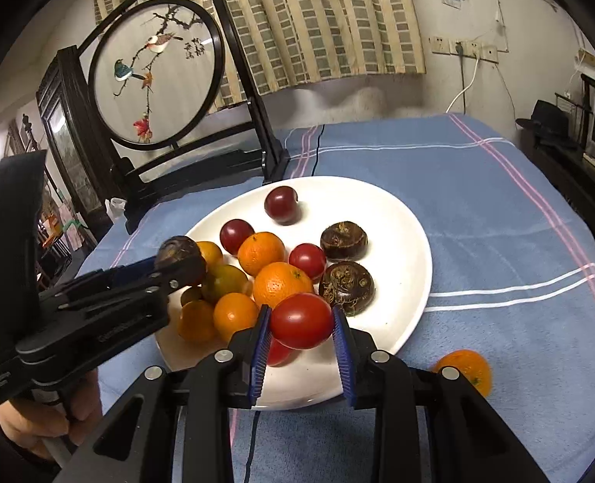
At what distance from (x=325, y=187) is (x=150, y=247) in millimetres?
295

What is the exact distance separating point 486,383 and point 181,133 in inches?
19.31

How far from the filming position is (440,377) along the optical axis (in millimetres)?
59

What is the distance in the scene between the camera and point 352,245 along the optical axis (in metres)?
0.198

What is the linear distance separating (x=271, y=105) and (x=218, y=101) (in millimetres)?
248

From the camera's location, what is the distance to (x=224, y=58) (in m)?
0.274

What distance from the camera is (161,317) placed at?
0.095 meters

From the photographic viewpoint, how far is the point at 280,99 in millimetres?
902

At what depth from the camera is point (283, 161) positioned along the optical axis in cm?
40.5

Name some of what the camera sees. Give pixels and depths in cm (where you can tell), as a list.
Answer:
- blue striped cloth [475,205]: 22.2 cm
- loose orange [465,369]
- red tomato [303,321]: 10.2 cm
- black-framed round embroidered screen [158,73]

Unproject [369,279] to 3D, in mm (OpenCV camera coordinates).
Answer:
(54, 28, 169)

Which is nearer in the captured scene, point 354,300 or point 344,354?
point 344,354

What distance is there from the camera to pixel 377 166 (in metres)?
0.338

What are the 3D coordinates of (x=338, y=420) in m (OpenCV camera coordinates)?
(0.025, 0.114, 0.119)

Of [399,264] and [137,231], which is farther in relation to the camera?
[137,231]

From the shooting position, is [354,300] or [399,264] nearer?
[354,300]

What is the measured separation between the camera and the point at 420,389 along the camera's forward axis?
0.060 metres

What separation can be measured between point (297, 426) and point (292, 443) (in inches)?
0.51
